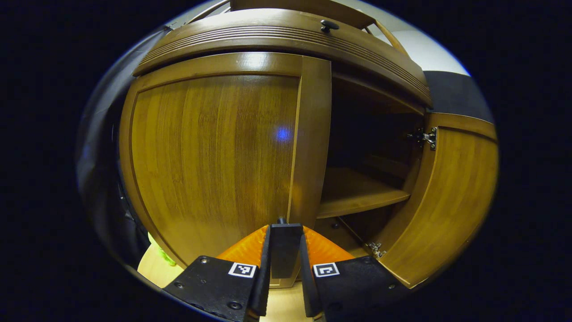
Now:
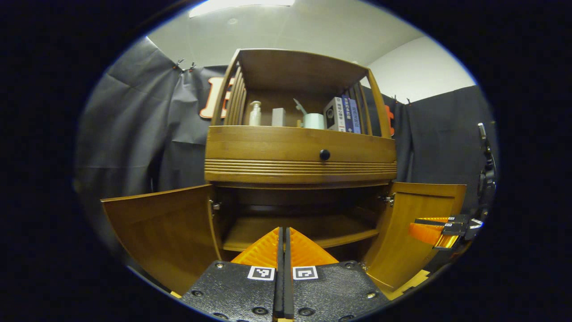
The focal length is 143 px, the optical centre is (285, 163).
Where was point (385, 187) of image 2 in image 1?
[418, 121]
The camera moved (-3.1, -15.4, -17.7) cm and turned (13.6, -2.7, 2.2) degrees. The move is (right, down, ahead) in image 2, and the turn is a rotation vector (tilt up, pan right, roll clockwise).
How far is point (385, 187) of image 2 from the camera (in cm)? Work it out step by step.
Same point in image 1: (418, 121)
Lens distortion: too large to triangulate
Depth ≈ 37.6 cm
